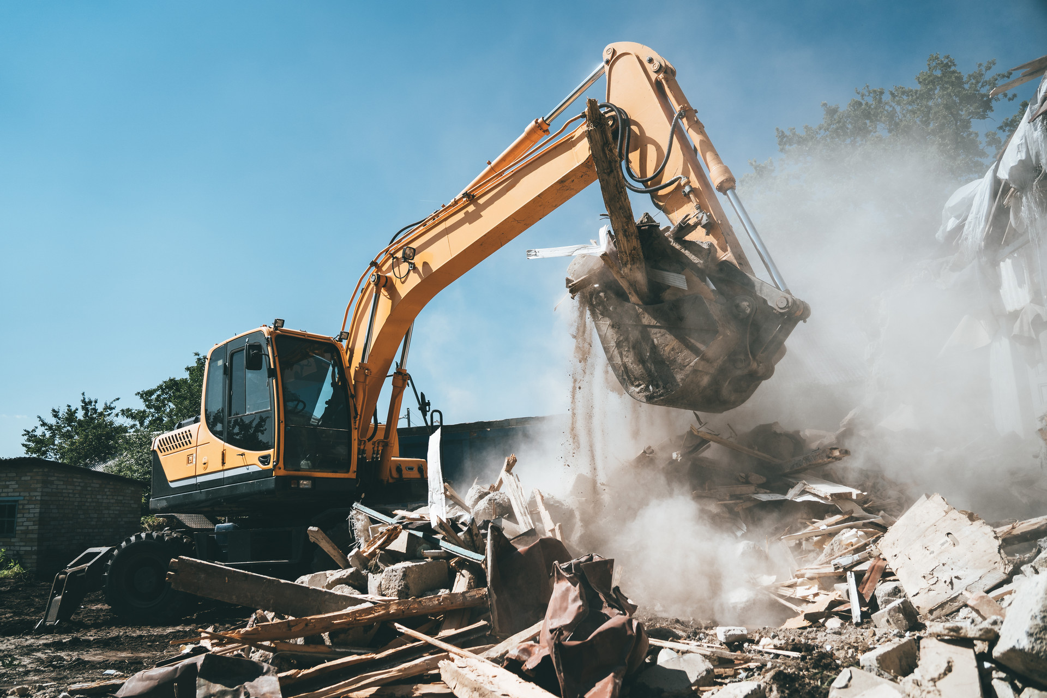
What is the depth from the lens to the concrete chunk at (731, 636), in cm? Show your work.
Edges: (715, 634), (748, 634)
True size parallel to the image plane ≈ 22.6 cm
Apparent size = 748 − 715 = 33 px
Focal length ≈ 540 px
Depth = focal length × true size / apparent size = 540 × 22.6 / 33 = 369.8 cm
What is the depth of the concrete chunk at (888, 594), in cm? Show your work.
Edges: (875, 598), (902, 586)
True size parallel to the image plane ≈ 23.0 cm
Apparent size = √((902 − 875)² + (598 − 586)²) = 30 px
Depth = focal length × true size / apparent size = 540 × 23.0 / 30 = 414.0 cm
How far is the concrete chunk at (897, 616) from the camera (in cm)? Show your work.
Edges: (872, 615), (917, 615)
True size parallel to the image plane ≈ 29.9 cm
Apparent size = 917 − 872 = 45 px
Depth = focal length × true size / apparent size = 540 × 29.9 / 45 = 358.8 cm
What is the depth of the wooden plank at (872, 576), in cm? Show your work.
Edges: (883, 558), (862, 598)
True size parallel to the image plane ≈ 37.0 cm
Apparent size = √((883 − 862)² + (598 − 558)²) = 45 px
Depth = focal length × true size / apparent size = 540 × 37.0 / 45 = 444.0 cm
